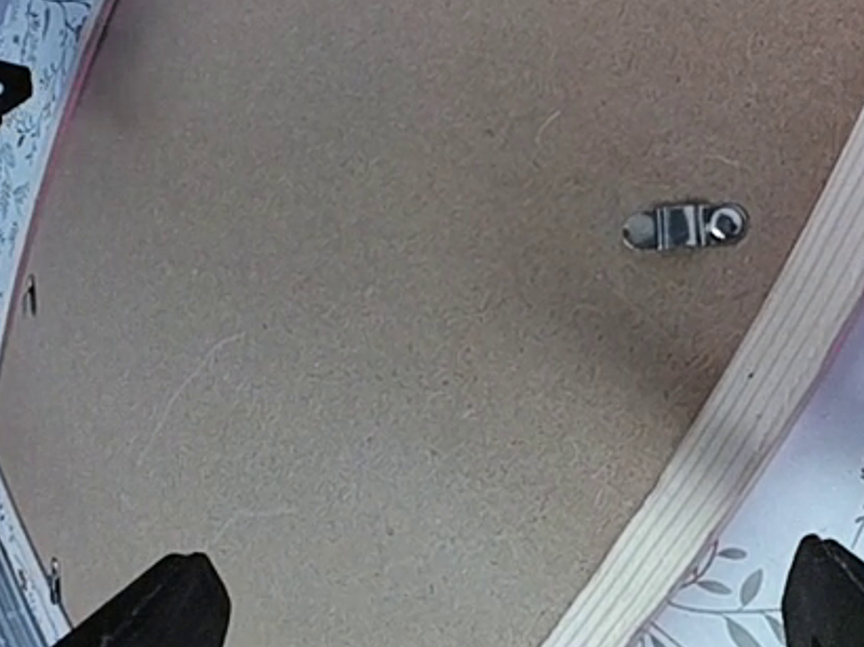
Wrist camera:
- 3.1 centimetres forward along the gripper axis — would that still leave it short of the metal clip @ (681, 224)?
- yep
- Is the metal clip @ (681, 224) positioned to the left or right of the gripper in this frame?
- right
